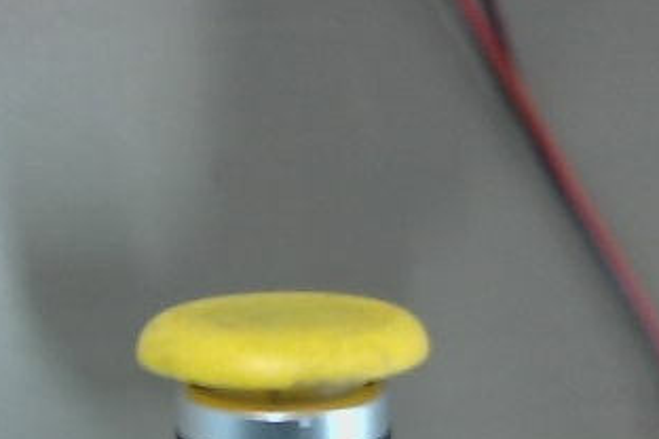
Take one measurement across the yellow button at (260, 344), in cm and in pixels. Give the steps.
Physical size: about 4.2 cm
Edge pixels: (138, 344), (427, 344)
Size in pixels = 427 - 138 = 289 px
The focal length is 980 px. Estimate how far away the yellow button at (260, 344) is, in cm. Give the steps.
Distance = focal length * physical size / size in pixels = 980 * 4.2 / 289 = 14.2 cm
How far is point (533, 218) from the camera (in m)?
0.225
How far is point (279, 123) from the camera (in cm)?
21.6
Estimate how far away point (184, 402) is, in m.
0.143
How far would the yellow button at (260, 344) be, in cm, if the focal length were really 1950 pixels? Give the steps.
Distance = focal length * physical size / size in pixels = 1950 * 4.2 / 289 = 28.3 cm
